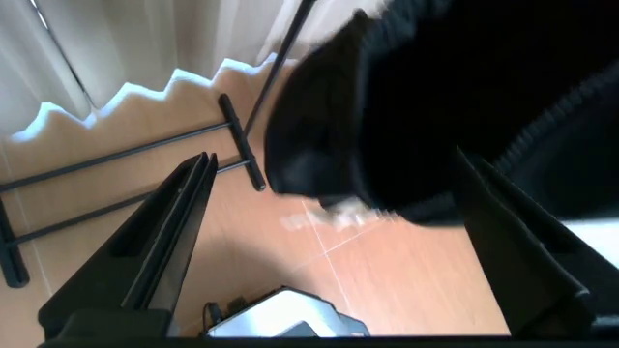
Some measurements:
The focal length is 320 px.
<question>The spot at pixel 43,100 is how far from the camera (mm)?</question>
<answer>Approx. 919 mm</answer>
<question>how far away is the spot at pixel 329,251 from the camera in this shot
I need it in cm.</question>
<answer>Approx. 126.1 cm</answer>
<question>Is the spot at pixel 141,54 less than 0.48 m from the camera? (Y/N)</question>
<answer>N</answer>
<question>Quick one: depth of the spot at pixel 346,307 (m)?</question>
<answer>Approx. 1.222 m</answer>
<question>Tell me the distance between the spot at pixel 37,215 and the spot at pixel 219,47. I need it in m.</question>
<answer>Approx. 0.761 m</answer>
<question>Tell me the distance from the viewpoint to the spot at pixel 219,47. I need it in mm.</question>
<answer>Approx. 1019 mm</answer>
